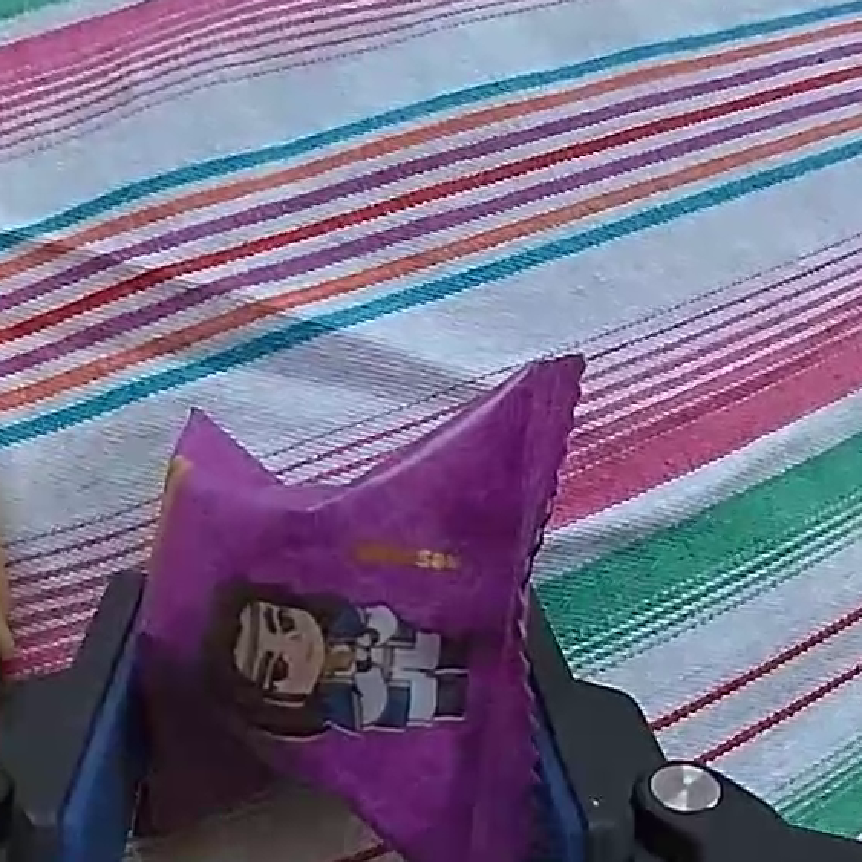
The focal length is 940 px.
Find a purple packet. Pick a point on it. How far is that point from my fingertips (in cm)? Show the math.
Where the fingertips would meet: pixel (321, 618), depth ≈ 12.9 cm
Purple packet: pixel (340, 631), depth ≈ 9.3 cm
Forward = object depth - fingertip depth = 9.3 - 12.9 = -3.6 cm
Right of the fingertips ≈ 0.2 cm
Down from the fingertips ≈ -0.9 cm
Distance = sqrt(forward^2 + right^2 + down^2) = sqrt((-3.6)^2 + 0.2^2 + (-0.9)^2) = 3.7 cm
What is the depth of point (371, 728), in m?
0.090
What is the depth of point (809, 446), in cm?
13.6
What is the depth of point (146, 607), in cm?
10.1
